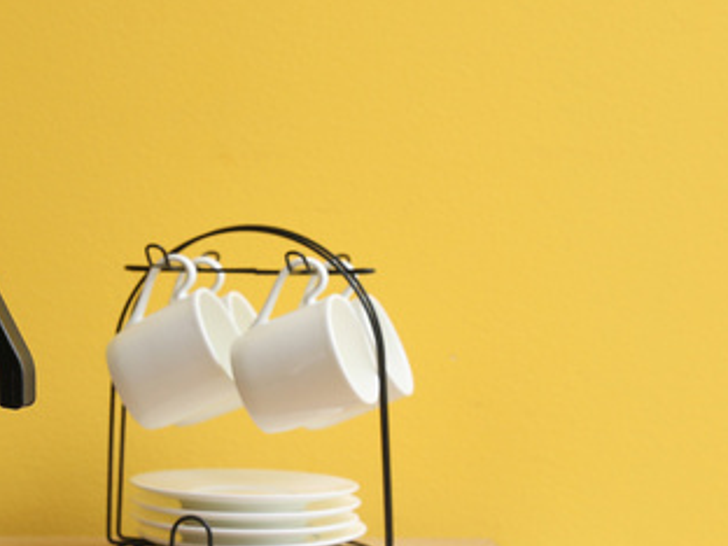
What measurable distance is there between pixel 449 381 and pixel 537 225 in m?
0.17

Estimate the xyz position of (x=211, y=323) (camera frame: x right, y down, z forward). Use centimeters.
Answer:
(-12, 4, 126)

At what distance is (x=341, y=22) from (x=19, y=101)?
0.31 m

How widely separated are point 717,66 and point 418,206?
306mm

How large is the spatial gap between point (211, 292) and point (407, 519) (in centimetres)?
34

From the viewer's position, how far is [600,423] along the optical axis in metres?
1.48

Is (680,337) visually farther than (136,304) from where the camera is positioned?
Yes

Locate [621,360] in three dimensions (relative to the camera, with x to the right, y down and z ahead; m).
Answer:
(0.24, 0.08, 1.48)

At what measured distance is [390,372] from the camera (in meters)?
1.27

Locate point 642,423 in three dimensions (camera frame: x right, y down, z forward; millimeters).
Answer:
(259, 141, 1487)

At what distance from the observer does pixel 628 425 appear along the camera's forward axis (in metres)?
1.49

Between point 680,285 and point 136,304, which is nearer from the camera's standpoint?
point 136,304

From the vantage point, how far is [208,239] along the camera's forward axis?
143 centimetres

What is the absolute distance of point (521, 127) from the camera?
1472 millimetres

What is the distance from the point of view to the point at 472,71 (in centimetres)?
147

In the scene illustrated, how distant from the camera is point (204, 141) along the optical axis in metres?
1.44

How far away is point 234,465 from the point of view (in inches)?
57.2

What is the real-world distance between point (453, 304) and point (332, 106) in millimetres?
216

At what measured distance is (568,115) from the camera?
58.2 inches

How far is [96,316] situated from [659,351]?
527mm
